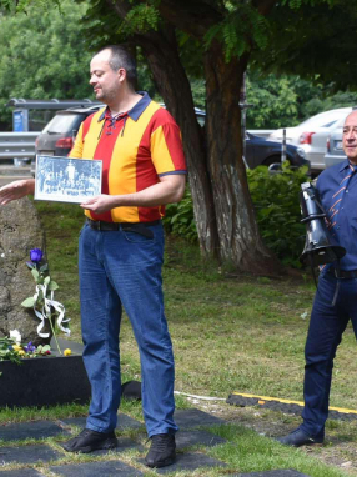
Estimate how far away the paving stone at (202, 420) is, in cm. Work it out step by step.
Endpoints: (177, 426), (223, 420)
Physical size ≈ 27.6 cm
Size in the image = √((223 − 177)² + (426 − 420)²) = 46 px
Focal length ≈ 950 px
Depth = focal length × physical size / size in the image = 950 × 27.6 / 46 = 570.0 cm
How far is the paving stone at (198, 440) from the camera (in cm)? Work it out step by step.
Endpoints: (176, 443), (224, 439)
Physical size ≈ 26.4 cm
Size in the image = √((224 − 176)² + (443 − 439)²) = 48 px
Depth = focal length × physical size / size in the image = 950 × 26.4 / 48 = 522.5 cm
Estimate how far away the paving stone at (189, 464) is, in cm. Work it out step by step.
Endpoints: (155, 470), (222, 463)
Physical size ≈ 33.7 cm
Size in the image = √((222 − 155)² + (470 − 463)²) = 67 px
Depth = focal length × physical size / size in the image = 950 × 33.7 / 67 = 477.8 cm
